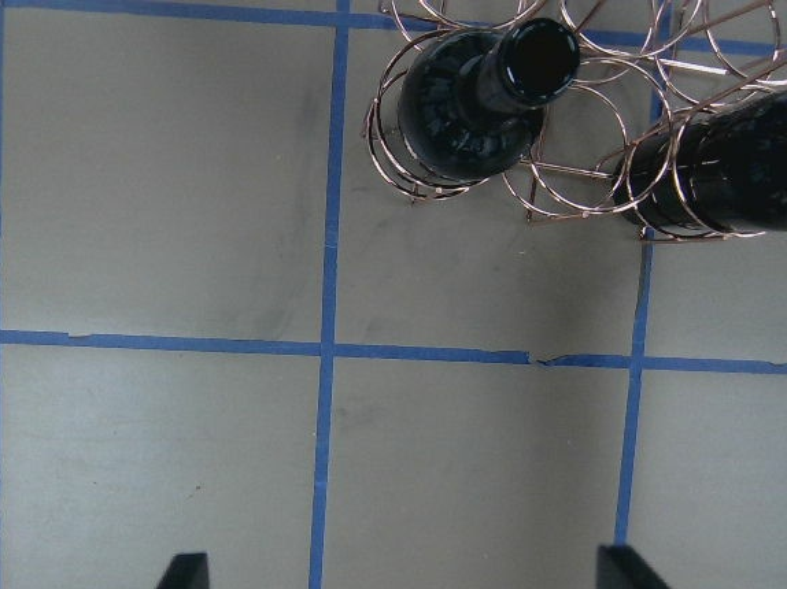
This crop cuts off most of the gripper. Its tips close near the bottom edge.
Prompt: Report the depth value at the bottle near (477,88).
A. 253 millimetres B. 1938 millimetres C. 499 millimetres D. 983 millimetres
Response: A

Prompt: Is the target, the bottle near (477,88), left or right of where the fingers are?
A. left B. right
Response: B

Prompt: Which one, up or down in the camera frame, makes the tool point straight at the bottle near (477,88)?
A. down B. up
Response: B

